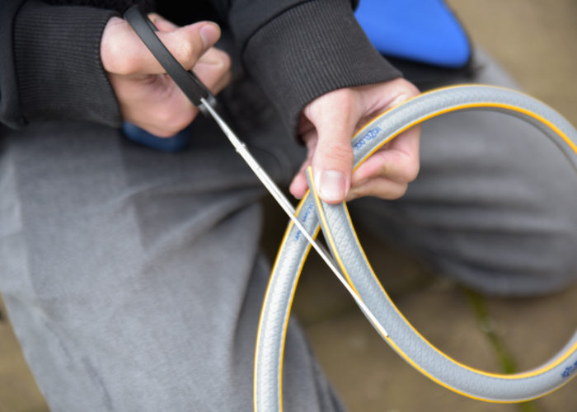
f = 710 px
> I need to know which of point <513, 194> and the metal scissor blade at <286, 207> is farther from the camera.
Point <513, 194>
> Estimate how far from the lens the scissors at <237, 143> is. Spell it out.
Four hundred sixteen millimetres
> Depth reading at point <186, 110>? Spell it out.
Four hundred sixty-nine millimetres
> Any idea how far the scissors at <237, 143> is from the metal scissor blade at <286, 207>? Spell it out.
Forty-seven millimetres
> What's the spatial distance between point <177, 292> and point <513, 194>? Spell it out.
Two hundred ninety-nine millimetres
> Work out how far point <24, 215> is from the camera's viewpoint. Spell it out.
Four hundred sixty millimetres
